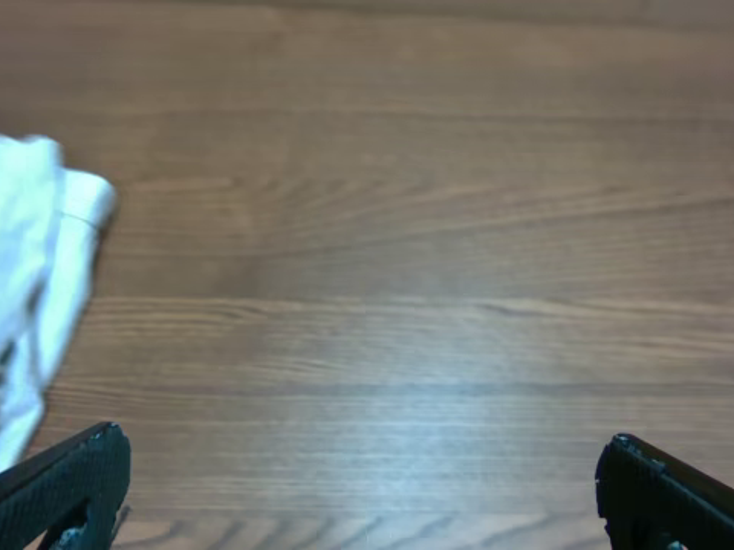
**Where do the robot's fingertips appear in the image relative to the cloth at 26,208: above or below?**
below

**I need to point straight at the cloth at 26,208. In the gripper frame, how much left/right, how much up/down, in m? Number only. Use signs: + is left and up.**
+0.247, -0.041

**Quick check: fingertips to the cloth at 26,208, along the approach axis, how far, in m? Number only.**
0.271

